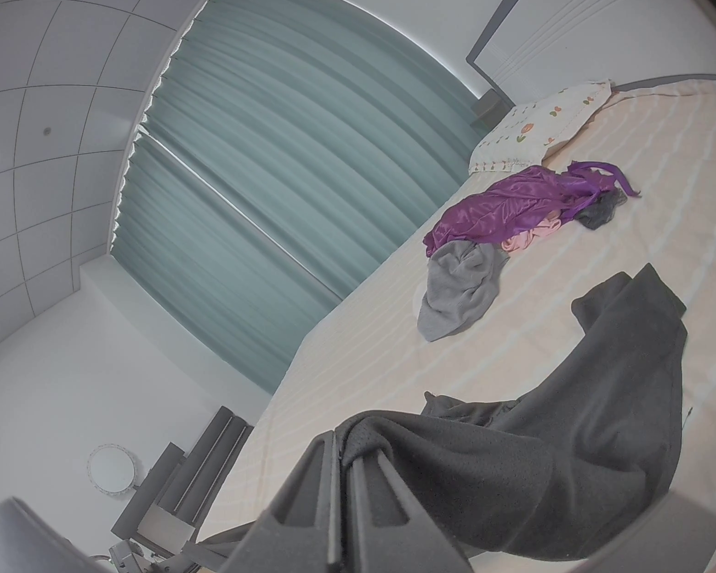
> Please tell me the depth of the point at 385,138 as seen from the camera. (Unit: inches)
Approximately 55.6 in.
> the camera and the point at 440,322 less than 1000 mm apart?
Yep.
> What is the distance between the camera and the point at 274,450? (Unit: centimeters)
Looks like 62.7 cm.
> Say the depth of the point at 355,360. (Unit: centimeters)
The point at 355,360 sits about 70.0 cm away.
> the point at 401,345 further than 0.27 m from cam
Yep.
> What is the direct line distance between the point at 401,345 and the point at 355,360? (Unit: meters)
About 0.204 m, straight-line.
